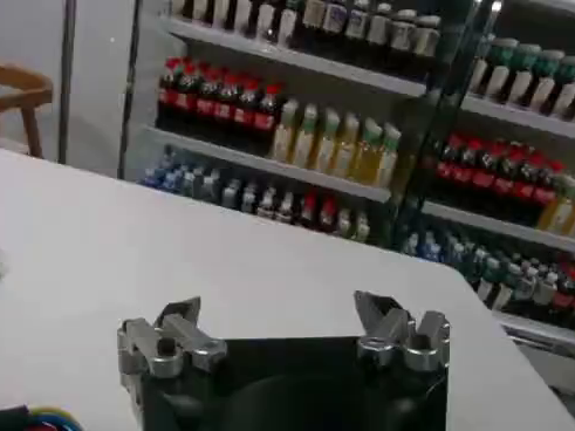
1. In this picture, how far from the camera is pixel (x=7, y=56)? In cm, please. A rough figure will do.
188 centimetres
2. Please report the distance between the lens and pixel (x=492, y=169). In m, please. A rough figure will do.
1.33 metres
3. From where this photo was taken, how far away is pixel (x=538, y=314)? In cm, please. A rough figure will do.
147 centimetres
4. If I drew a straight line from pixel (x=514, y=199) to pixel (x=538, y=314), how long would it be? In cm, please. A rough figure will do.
46 centimetres
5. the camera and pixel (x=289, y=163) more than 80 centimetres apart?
yes
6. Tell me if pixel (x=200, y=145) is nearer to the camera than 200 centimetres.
yes
